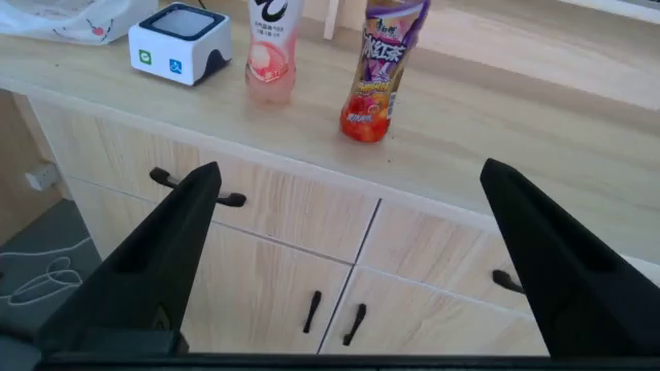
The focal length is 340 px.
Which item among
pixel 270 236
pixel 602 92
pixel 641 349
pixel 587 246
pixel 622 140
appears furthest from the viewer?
pixel 602 92

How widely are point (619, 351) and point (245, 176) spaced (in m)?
0.386

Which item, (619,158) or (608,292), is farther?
(619,158)

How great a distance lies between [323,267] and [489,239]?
0.233m

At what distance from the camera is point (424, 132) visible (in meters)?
0.481

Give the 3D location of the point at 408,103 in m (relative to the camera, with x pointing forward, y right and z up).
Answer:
(0.533, 0.129, 0.130)

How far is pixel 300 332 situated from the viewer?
0.693 m

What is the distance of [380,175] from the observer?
0.391m

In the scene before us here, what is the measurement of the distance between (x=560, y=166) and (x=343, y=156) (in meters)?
0.328

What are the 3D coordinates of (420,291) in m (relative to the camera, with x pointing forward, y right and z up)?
(0.498, 0.138, -0.154)

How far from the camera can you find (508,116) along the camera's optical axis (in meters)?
0.561

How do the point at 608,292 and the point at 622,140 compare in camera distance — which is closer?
the point at 608,292

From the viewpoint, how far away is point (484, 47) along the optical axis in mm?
693

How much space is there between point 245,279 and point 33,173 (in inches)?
45.83

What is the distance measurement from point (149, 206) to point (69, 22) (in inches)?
11.04

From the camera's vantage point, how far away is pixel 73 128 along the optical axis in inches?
17.31

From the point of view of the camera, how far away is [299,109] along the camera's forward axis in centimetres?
46.6

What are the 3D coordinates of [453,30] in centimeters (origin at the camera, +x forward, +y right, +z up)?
(68.6, 25.8, 31.8)

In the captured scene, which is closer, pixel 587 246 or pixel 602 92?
pixel 587 246

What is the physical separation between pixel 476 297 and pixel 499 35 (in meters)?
0.512

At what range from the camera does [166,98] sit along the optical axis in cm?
43.7

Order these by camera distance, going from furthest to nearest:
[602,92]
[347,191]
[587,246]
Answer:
[602,92] > [347,191] > [587,246]

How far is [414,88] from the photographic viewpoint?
573mm
